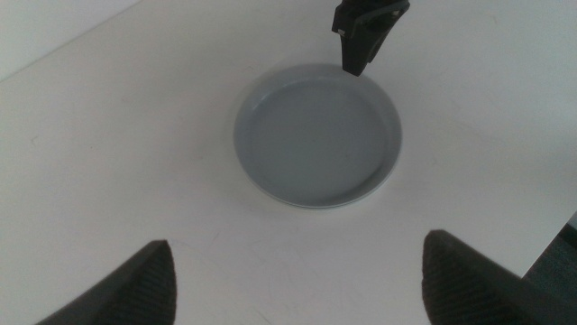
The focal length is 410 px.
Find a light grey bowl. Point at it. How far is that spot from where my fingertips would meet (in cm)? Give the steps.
Where the fingertips would meet: pixel (305, 262), depth ~ 11.9 cm
Light grey bowl: pixel (317, 125), depth ~ 49.1 cm
Forward = object depth - fingertip depth = 49.1 - 11.9 = 37.2 cm
Right of the fingertips ~ 2.6 cm
Down from the fingertips ~ -7.6 cm
Straight-line distance = sqrt(forward**2 + right**2 + down**2) = sqrt(37.2**2 + 2.6**2 + (-7.6)**2) = 38.1 cm
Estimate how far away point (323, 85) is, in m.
0.52
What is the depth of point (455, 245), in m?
0.10
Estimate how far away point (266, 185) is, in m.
0.44
